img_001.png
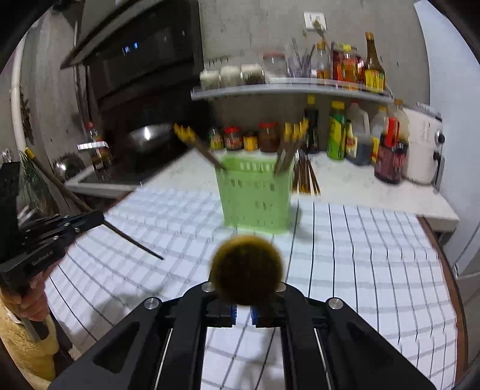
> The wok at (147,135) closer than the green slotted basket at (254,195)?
No
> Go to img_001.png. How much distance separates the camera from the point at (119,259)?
32.5 cm
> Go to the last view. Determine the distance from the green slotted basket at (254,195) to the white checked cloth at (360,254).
23.2 cm
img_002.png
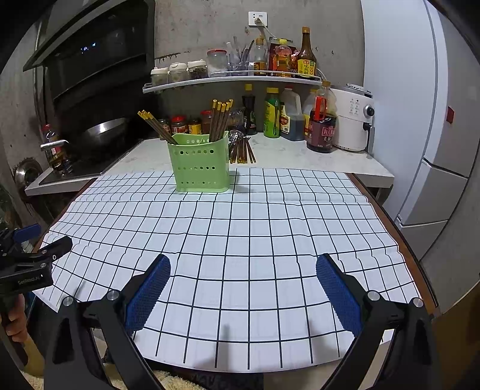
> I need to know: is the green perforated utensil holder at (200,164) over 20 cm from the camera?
Yes
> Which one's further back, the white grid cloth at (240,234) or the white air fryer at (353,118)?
The white air fryer
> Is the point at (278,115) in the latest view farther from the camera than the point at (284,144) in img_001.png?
Yes
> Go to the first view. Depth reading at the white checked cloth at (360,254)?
28.7 cm
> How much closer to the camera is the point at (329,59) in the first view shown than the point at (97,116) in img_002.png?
29.0 cm
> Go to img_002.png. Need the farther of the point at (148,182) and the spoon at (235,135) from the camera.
The spoon at (235,135)
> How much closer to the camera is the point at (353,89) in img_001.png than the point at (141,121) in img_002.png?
36.7 cm
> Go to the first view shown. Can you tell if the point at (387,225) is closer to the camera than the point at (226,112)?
Yes
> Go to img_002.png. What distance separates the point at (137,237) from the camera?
33.3 cm
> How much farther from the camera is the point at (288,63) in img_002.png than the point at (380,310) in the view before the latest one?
40.4 cm
